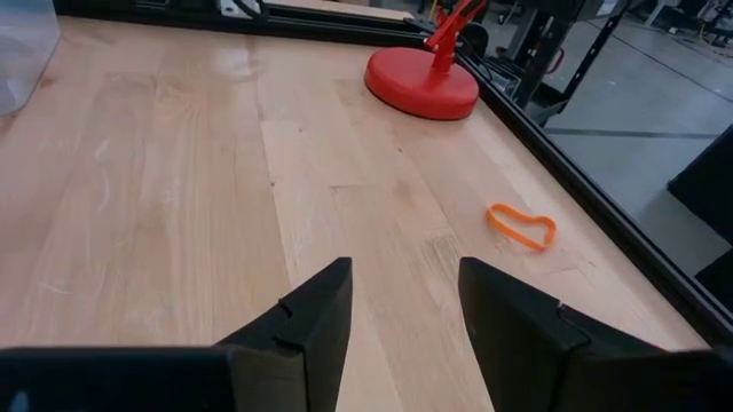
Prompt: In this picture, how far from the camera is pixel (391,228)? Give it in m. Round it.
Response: About 0.29 m

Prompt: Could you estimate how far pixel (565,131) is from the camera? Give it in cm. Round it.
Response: About 240 cm

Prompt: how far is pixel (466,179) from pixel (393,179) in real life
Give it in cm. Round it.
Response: About 8 cm

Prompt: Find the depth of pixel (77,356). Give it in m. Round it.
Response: About 0.03 m

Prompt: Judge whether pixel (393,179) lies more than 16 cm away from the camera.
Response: Yes

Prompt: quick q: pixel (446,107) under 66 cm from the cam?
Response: Yes

